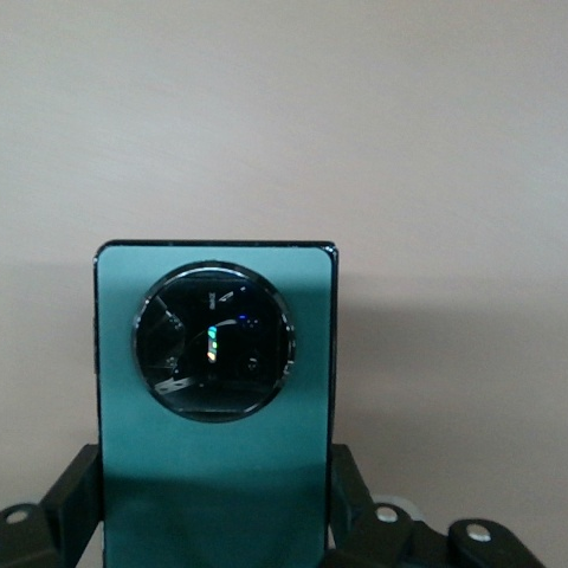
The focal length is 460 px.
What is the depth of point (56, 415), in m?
0.216
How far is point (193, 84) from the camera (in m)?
0.201
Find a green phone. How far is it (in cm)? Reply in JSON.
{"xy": [214, 331], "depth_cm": 13.0}
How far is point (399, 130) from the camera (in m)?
0.204
